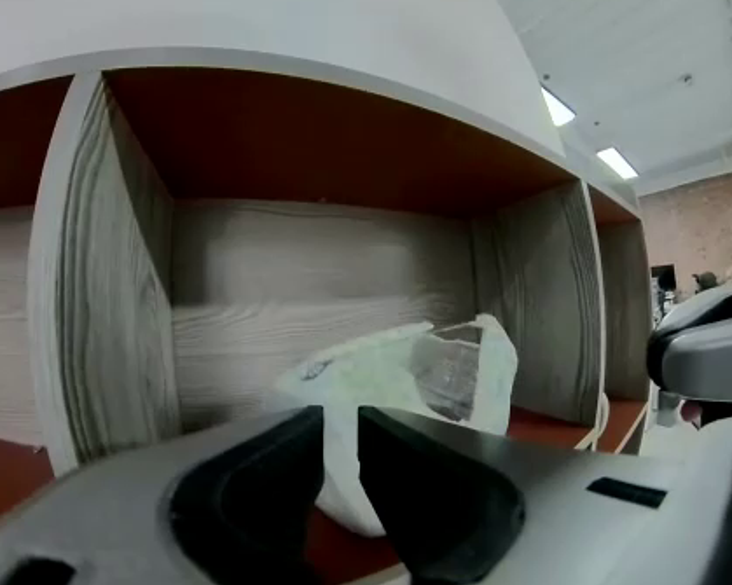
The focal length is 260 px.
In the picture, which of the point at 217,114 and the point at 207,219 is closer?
the point at 217,114

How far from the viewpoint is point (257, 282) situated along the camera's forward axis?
0.19 meters

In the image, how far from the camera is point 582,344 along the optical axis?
0.18 metres

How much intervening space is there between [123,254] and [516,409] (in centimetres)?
32.2

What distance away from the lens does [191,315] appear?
16.9 cm

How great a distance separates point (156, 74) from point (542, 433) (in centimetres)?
31.3

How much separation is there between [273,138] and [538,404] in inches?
11.73

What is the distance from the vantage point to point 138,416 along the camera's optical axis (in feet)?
0.30

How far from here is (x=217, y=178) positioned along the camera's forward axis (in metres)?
0.15

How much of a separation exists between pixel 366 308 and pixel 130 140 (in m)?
0.20

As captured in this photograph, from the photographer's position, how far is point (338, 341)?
218 millimetres

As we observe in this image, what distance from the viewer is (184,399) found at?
16.3 centimetres

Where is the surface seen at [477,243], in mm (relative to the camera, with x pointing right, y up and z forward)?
(125, 53, 281)

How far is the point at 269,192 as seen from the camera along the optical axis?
18.4 centimetres

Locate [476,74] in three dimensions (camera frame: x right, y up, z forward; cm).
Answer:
(18.2, 34.3, 33.0)

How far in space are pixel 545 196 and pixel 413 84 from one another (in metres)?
0.21

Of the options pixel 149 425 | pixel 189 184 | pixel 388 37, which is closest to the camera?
pixel 149 425

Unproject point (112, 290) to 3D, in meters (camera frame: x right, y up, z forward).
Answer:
(-0.101, -0.001, 0.079)

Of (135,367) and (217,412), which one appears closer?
(135,367)

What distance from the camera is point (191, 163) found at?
0.12 metres

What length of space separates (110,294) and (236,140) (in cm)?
9.3

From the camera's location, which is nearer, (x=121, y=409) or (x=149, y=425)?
(x=121, y=409)

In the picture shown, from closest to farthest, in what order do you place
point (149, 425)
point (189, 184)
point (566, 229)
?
1. point (149, 425)
2. point (189, 184)
3. point (566, 229)
